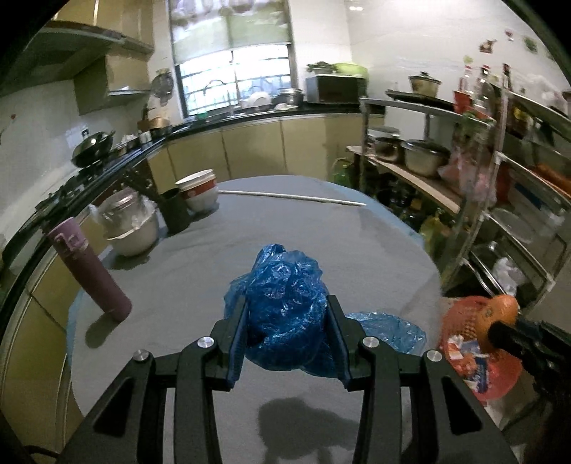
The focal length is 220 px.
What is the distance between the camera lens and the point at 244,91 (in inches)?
70.60

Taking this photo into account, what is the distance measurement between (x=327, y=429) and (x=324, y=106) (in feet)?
6.017

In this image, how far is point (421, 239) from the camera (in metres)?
0.417

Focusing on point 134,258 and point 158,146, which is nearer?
point 134,258

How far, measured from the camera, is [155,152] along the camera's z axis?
1.138 metres

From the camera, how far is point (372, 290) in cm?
34.5

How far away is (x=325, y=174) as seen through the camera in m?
1.684

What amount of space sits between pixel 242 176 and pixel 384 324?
160.0 centimetres

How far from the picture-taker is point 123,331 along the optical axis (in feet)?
1.019

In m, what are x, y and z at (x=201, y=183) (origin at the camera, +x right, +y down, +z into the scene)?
(-0.223, -0.165, 0.544)

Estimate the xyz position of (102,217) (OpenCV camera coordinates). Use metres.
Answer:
(-0.445, -0.068, 0.397)

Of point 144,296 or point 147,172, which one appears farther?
point 147,172

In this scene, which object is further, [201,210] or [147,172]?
[147,172]

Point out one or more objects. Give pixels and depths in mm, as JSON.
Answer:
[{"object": "crumpled blue plastic bag", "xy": [286, 300], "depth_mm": 106}, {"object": "grey-clothed table", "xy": [357, 243], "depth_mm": 442}]

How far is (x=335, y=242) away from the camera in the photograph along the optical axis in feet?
1.484

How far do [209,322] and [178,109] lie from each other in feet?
6.836

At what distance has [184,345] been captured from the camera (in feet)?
0.965

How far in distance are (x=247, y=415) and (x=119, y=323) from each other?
1.017 ft
